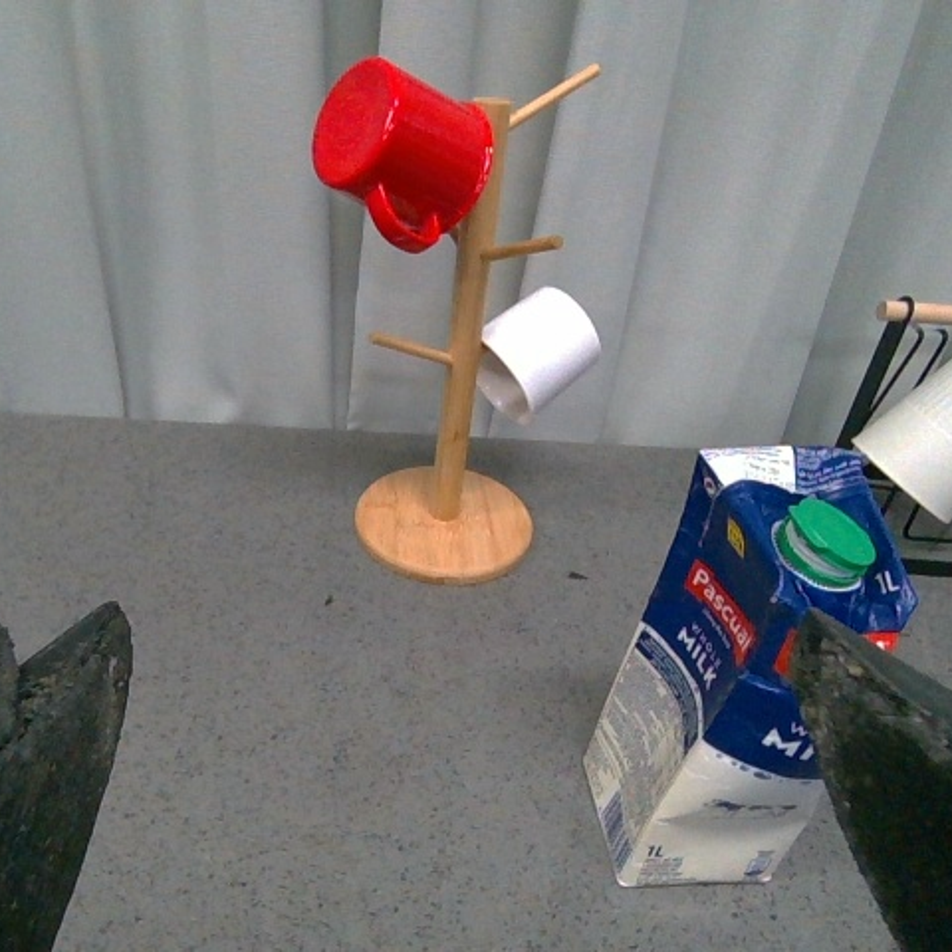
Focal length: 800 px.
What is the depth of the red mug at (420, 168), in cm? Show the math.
Actual size ≈ 9.2 cm
Opposite edges: (318, 117), (476, 196)
Size in pixels = sqrt((476 - 318)^2 + (196 - 117)^2) = 177 px
Depth = focal length * actual size / size in pixels = 800 * 9.2 / 177 = 41.6 cm
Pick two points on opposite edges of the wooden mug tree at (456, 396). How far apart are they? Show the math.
Actual size ≈ 29.0 cm
Opposite edges: (430, 579), (499, 101)
Size in pixels = sqrt((499 - 430)^2 + (579 - 101)^2) = 483 px
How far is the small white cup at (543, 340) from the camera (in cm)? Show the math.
Actual size ≈ 8.6 cm
Opposite edges: (484, 394), (580, 308)
Size in pixels = sqrt((580 - 484)^2 + (394 - 308)^2) = 129 px
Depth = focal length * actual size / size in pixels = 800 * 8.6 / 129 = 53.3 cm
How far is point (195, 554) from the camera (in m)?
0.543
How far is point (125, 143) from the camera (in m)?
0.577
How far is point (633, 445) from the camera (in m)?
0.704
